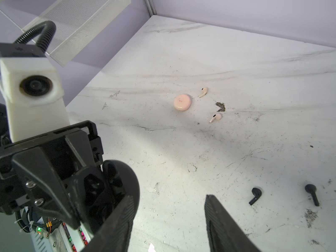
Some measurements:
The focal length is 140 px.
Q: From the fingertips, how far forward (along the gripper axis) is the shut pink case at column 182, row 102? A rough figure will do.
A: For the fingertips to be even with the shut pink case at column 182, row 102, the arm must advance 32 centimetres.
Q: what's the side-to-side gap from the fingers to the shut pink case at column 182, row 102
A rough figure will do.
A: The side-to-side move that centers the gripper on the shut pink case at column 182, row 102 is 4 centimetres to the right.
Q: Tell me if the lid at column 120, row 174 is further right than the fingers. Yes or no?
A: no
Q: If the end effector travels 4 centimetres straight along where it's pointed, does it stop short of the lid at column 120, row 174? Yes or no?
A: no
